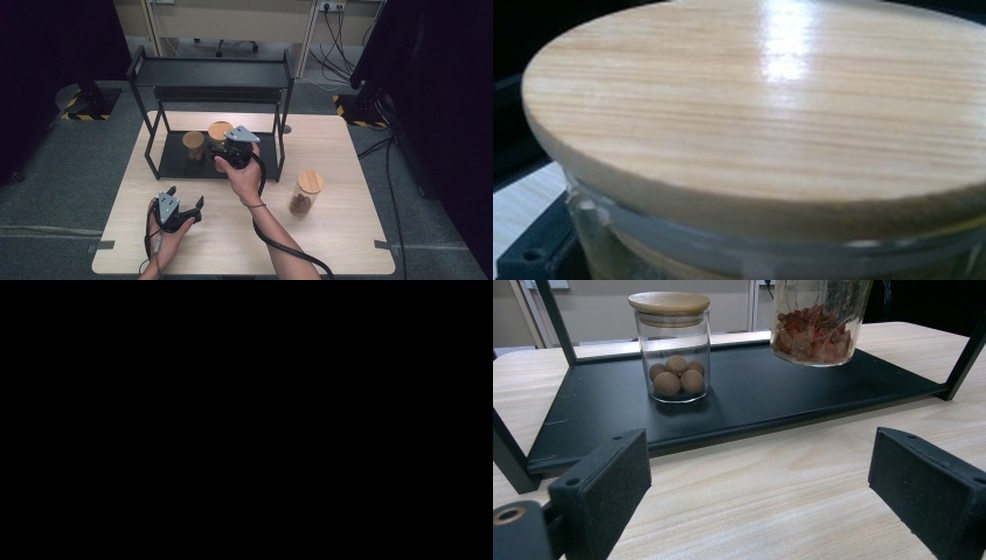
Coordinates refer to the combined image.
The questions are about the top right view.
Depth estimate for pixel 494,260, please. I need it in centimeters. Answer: approx. 32.1 centimeters
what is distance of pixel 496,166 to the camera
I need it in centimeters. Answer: approx. 130.3 centimeters
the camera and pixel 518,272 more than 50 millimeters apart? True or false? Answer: true
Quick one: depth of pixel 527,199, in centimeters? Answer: approx. 38.2 centimeters
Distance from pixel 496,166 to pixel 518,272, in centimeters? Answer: approx. 141.1 centimeters
